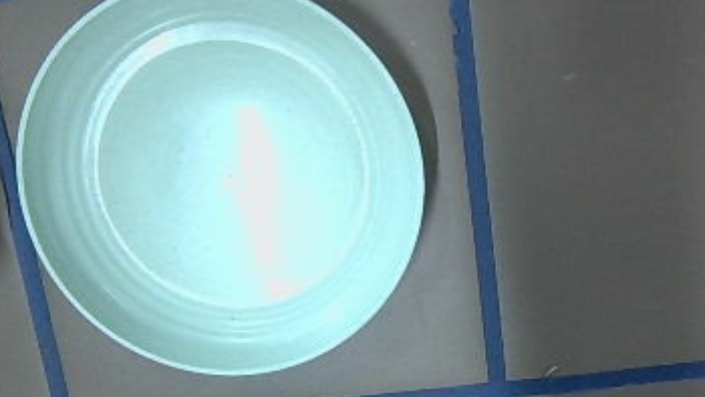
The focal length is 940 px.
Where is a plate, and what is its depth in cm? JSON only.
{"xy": [220, 160], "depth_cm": 47.3}
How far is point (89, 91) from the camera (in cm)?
45.6
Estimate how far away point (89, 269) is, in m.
0.477
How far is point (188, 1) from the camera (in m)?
0.442
